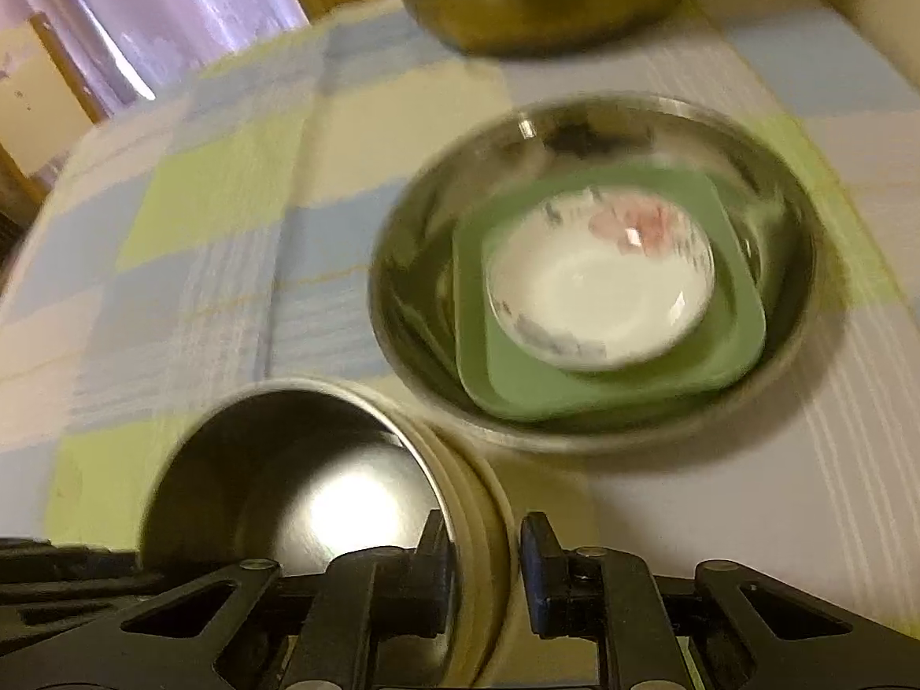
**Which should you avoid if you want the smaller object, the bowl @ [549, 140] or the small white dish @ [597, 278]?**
the bowl

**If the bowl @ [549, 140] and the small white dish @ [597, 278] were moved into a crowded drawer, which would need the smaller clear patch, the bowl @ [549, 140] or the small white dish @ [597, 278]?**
the small white dish

